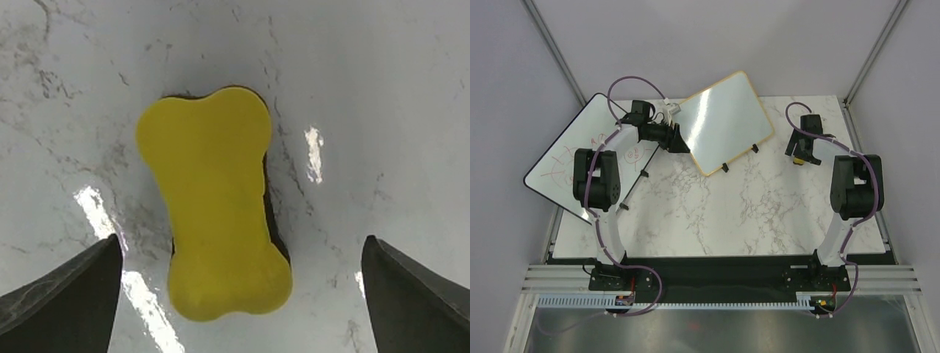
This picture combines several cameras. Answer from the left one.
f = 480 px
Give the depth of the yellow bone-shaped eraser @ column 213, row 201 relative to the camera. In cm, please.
14.5 centimeters.
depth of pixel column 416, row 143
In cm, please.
15.7 centimeters.
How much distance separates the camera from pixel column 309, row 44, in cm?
15.1 centimeters.
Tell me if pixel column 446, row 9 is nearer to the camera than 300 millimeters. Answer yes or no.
Yes.
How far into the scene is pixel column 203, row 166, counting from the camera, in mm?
142 millimeters.
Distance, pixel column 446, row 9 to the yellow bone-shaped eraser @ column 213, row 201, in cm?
9.3 centimeters.
